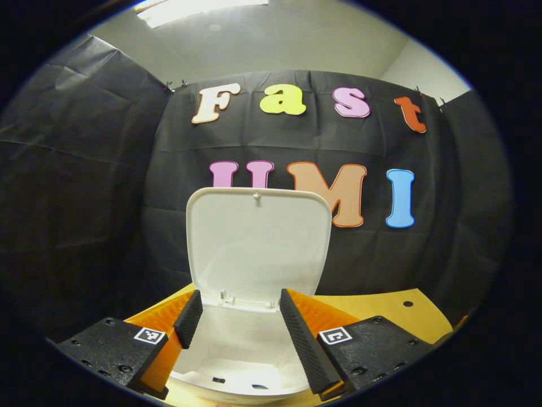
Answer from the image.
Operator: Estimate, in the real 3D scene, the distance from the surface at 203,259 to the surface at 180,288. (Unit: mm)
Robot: 865 millimetres
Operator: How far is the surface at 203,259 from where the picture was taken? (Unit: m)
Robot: 0.240 metres
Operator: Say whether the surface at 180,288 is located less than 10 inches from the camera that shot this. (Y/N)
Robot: N
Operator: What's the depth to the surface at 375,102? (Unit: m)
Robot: 0.650 metres
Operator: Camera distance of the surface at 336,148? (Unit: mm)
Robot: 704 millimetres
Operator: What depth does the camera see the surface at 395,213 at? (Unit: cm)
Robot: 64.3 centimetres
